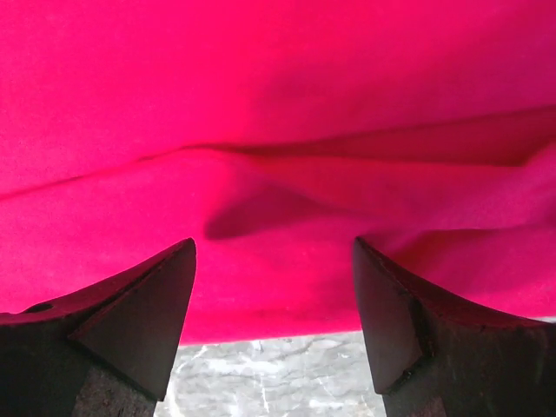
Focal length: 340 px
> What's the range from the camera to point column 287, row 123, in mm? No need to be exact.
127 millimetres
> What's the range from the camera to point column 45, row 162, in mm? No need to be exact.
157 millimetres
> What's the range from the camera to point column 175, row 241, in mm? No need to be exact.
166 millimetres
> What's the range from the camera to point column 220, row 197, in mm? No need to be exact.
147 millimetres
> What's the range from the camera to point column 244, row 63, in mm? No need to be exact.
119 millimetres
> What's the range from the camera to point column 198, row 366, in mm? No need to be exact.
229 millimetres
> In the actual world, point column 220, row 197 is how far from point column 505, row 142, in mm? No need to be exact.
109 millimetres
